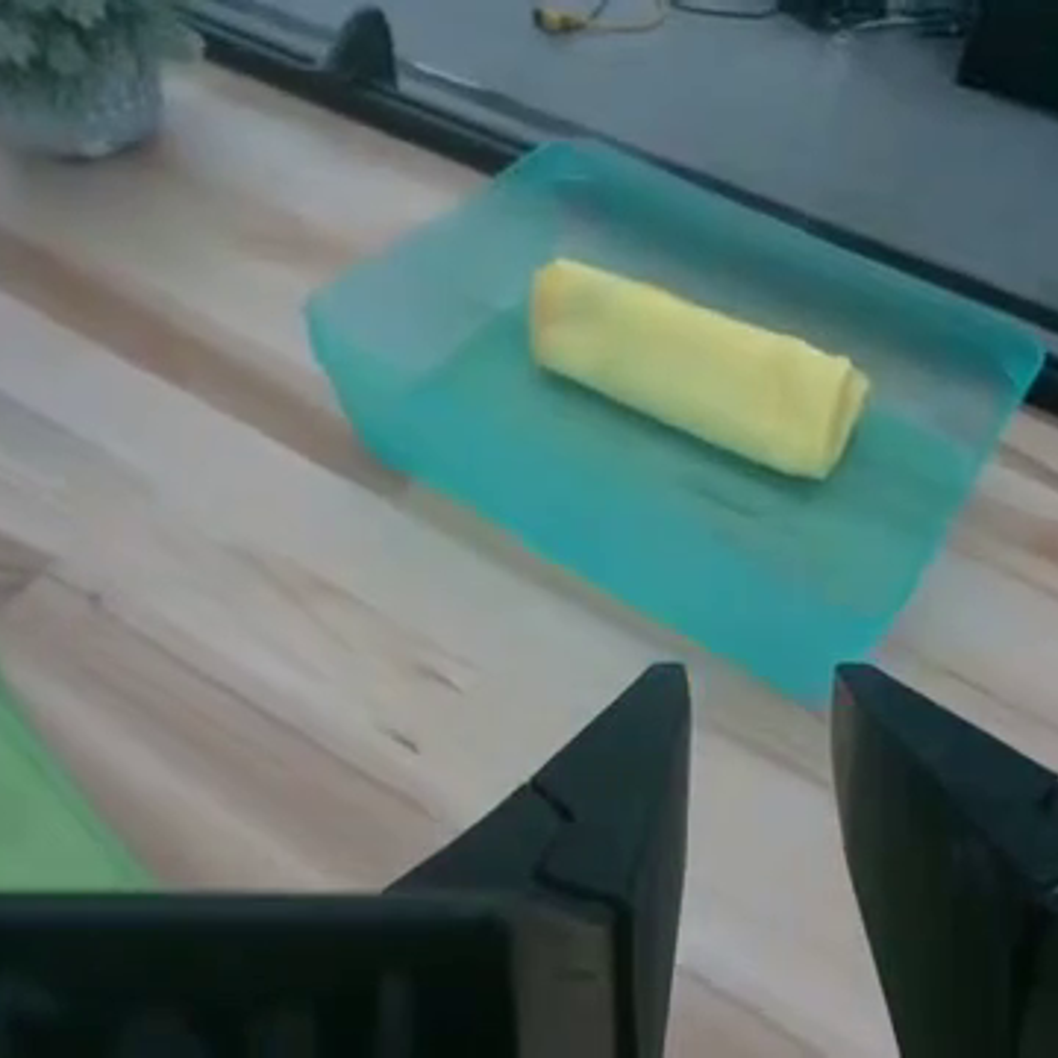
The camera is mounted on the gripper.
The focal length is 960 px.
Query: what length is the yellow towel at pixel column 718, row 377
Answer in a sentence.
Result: The longest measurement of the yellow towel at pixel column 718, row 377 is around 0.154 meters.
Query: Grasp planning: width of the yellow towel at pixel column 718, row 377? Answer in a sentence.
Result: The width of the yellow towel at pixel column 718, row 377 is 0.052 meters.
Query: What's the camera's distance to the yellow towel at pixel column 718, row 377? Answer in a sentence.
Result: The z-distance from the camera to the yellow towel at pixel column 718, row 377 is 0.416 meters.
